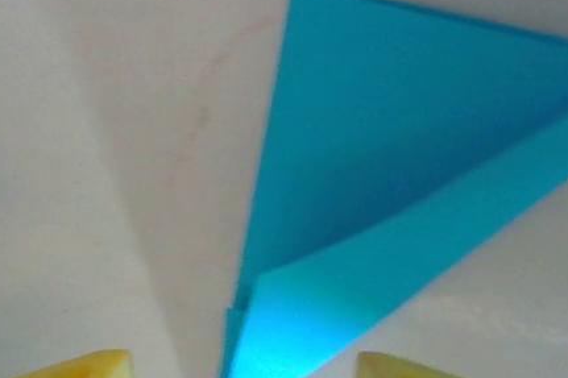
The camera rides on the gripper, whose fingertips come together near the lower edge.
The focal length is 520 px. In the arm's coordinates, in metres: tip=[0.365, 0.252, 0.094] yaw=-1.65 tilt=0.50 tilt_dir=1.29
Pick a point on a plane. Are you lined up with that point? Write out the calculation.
Plane: at (411, 191)
Spot straight below the gripper: (362, 224)
Error right in the picture ≈ 0.013 m
Error up in the picture ≈ 0.013 m
Picture right, in the arm's axes = (cos(yaw), sin(yaw)) = (cos(-1.65), sin(-1.65)) = (-0.079, -0.997)
Picture up, in the arm's axes = (-sin(yaw), cos(yaw)) = (0.997, -0.079)
Move = error right × picture right + error up × picture up = 0.013 × (-0.079, -0.997) + 0.013 × (0.997, -0.079) = (0.012, -0.014) m
Target = tip + move = (0.365, 0.252) + (0.012, -0.014) = (0.377, 0.238) m
Distance to move = √(0.012² + (-0.014)²) = 0.018 m
Lined up (within 0.02 m)? 0.018 < 0.02, so yes
